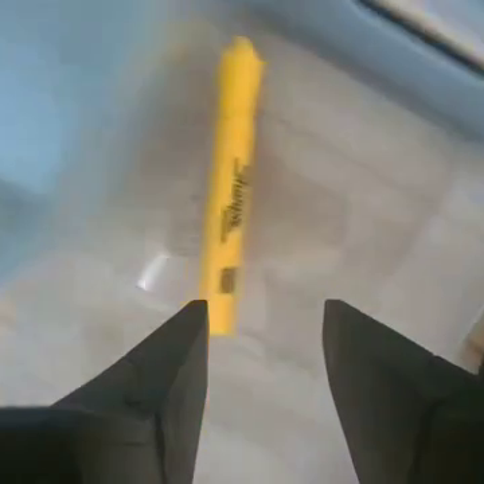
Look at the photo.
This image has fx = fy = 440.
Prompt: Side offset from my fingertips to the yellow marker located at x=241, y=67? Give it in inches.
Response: 0.2 in to the left.

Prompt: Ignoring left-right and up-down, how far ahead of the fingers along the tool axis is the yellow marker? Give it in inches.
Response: Around 3.3 in.

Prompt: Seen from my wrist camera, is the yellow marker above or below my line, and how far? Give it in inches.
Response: 2.4 in up.

